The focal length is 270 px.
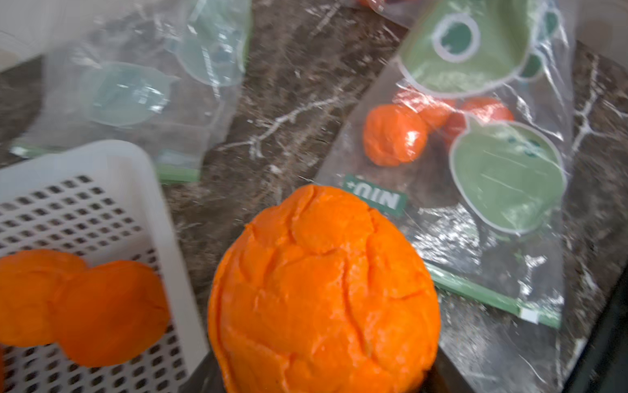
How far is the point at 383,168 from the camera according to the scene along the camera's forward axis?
12.98 inches

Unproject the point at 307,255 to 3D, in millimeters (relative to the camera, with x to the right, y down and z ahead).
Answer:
(-2, 15, 74)

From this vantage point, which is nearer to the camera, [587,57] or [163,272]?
[163,272]

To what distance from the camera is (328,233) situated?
76 mm

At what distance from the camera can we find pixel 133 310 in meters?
0.204

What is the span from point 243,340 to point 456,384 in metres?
0.057

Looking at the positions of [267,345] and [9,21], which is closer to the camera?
[267,345]

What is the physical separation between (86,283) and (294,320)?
0.216 metres

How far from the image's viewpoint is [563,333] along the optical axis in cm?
26.2

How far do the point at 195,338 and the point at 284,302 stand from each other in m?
0.124

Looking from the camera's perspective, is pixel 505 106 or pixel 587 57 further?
pixel 587 57

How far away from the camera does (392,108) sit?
29.0 centimetres

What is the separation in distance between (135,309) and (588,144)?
537mm

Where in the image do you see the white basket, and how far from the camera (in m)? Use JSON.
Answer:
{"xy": [63, 159], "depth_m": 0.208}

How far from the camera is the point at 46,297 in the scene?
8.12 inches

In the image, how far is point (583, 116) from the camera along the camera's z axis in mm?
369

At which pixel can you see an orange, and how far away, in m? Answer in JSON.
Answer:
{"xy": [325, 306], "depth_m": 0.066}

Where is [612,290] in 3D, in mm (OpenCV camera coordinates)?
(315, 93, 277)

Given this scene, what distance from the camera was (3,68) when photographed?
0.414m
